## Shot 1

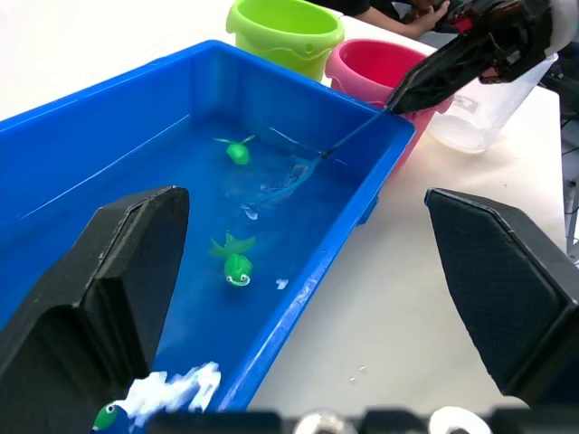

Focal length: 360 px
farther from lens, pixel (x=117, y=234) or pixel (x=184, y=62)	pixel (x=184, y=62)
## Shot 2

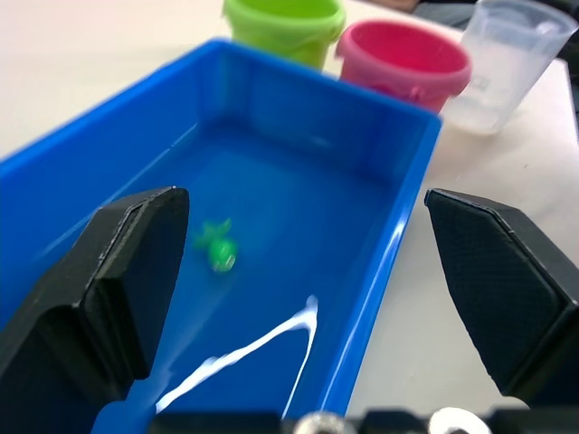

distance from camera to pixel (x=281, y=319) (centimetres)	21.3
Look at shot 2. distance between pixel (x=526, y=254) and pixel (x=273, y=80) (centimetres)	27.2
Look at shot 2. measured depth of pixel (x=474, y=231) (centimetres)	7.7
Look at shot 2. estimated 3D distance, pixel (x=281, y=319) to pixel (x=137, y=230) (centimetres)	16.1
